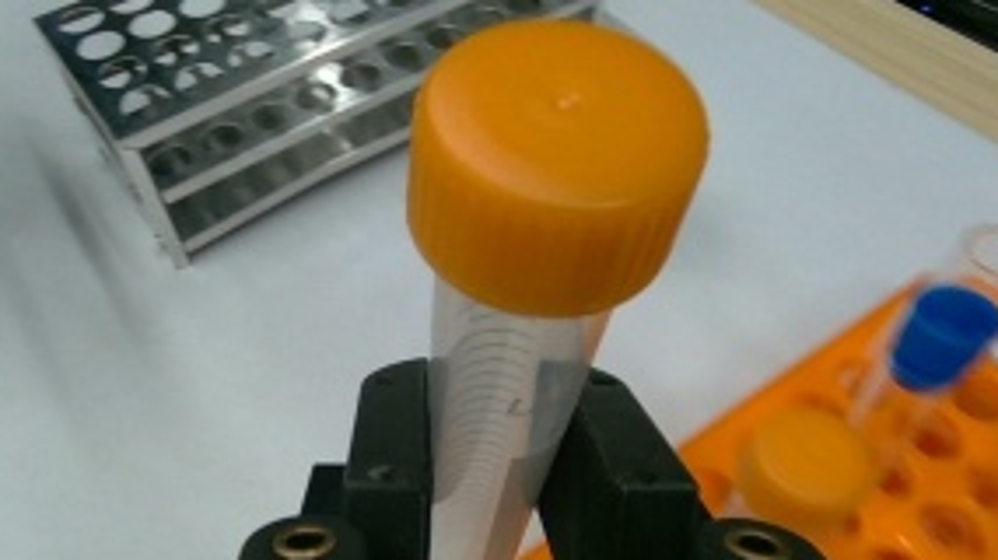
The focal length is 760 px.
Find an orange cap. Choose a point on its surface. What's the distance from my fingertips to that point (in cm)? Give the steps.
Where the fingertips would meet: at (468, 422), depth ~ 11.2 cm
Orange cap: at (562, 127), depth ~ 4.9 cm
Ahead = object depth - fingertip depth = 4.9 - 11.2 = -6.3 cm
Right of the fingertips ~ 0.1 cm
Down from the fingertips ~ -2.4 cm
Distance = sqrt(ahead**2 + right**2 + down**2) = sqrt((-6.3)**2 + 0.1**2 + (-2.4)**2) = 6.7 cm
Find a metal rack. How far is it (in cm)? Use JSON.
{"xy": [246, 61], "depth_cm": 30.3}
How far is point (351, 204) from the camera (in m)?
0.357
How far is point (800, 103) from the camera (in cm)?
37.8
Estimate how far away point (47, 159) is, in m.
0.389
